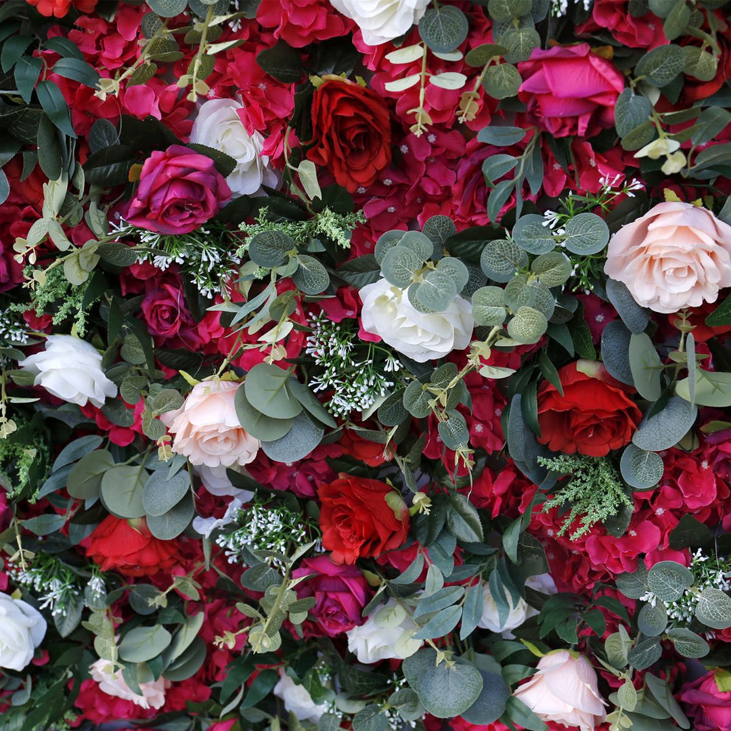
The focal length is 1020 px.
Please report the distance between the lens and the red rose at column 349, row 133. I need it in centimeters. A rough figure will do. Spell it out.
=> eighty-seven centimetres
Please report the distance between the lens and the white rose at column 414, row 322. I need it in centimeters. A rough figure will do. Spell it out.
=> eighty-six centimetres
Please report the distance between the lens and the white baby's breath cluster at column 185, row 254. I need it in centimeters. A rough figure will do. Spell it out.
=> ninety-three centimetres
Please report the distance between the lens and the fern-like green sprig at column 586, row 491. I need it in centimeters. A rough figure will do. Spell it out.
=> ninety-one centimetres
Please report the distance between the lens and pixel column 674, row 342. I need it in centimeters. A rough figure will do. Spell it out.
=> eighty-nine centimetres
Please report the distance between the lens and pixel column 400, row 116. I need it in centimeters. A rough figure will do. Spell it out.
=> eighty-nine centimetres
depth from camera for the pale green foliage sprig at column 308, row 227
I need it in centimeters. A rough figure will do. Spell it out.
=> ninety-two centimetres
